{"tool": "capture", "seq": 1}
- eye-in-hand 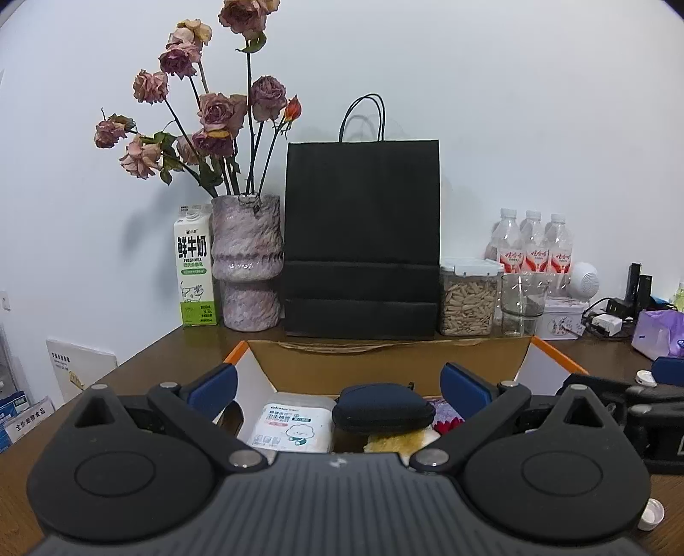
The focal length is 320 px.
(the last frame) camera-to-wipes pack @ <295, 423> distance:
23.4 cm
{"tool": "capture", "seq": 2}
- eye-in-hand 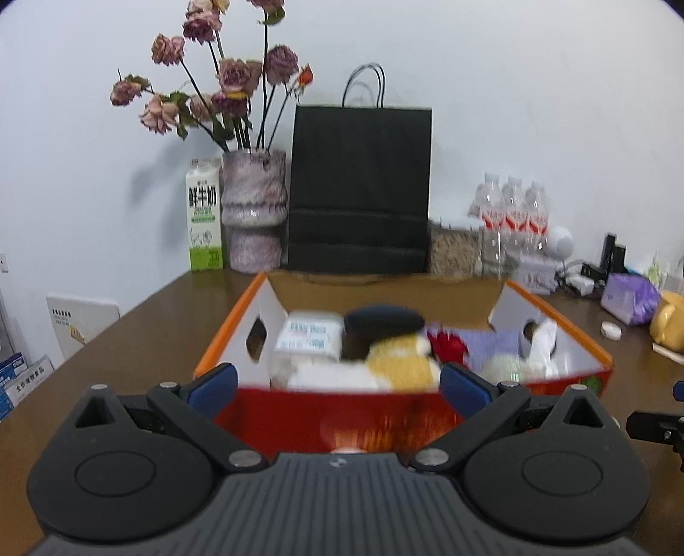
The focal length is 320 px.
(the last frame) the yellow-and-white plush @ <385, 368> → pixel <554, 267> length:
53.8 cm
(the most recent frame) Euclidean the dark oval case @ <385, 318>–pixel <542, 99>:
71.4 cm
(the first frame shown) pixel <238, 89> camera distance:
58.1 cm
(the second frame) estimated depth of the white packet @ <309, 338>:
30.0 cm
